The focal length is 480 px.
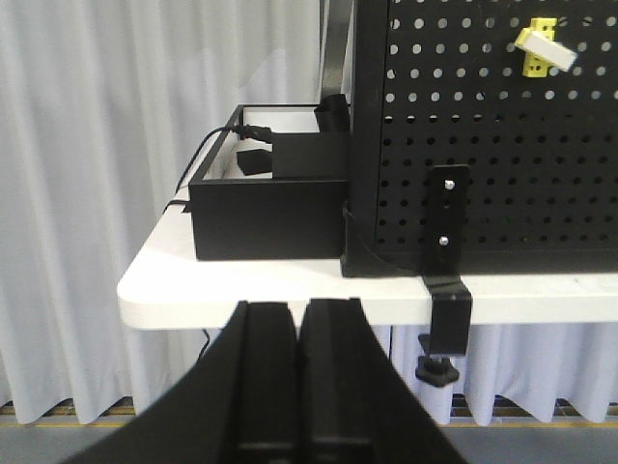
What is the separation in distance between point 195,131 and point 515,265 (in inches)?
34.28

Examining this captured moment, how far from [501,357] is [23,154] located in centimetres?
129.0

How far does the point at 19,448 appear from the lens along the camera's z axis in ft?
4.220

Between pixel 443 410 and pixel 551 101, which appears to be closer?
pixel 551 101

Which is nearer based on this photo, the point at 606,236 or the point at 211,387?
the point at 211,387

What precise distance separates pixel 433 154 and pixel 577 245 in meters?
0.143

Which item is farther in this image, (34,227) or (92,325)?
(92,325)

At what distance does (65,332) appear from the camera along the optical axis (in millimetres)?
1241

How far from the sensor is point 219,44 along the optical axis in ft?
3.475

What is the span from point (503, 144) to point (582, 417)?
1.345 metres

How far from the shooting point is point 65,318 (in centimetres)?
122.9

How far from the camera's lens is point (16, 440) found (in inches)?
51.64

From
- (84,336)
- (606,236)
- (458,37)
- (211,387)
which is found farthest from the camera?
(84,336)

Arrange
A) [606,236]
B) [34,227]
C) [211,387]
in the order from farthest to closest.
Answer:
[34,227] > [606,236] > [211,387]

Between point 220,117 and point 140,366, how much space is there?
0.697m

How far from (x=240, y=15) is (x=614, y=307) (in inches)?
35.26

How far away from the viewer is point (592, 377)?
1.289 metres

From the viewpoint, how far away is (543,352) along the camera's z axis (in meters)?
1.261

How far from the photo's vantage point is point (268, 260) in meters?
0.421

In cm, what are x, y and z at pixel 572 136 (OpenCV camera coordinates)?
(19.9, -5.4, 34.8)

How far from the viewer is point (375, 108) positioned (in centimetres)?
34.1

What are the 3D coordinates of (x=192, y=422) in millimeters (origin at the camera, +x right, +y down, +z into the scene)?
(-15, 30, 69)

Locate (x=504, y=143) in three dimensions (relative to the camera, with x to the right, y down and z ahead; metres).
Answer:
(0.151, -0.049, 0.350)
